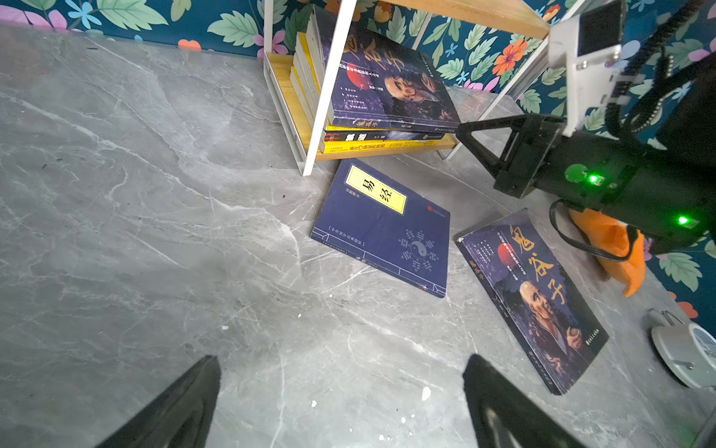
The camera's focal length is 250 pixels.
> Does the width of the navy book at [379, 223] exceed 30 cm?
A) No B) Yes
A)
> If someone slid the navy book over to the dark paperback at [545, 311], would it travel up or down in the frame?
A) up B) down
B)
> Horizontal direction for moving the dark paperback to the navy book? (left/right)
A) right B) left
B)
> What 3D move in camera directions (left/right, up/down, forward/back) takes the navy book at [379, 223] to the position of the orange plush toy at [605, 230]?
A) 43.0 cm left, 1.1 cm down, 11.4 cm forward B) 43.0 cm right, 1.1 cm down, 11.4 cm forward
B)
